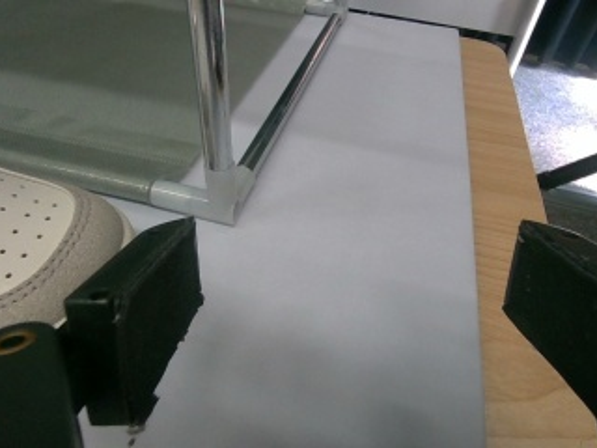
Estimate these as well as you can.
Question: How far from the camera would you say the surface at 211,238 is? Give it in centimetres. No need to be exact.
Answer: 16 centimetres

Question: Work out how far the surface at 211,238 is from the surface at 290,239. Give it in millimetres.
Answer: 31 millimetres

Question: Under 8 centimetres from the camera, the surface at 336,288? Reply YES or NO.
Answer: NO

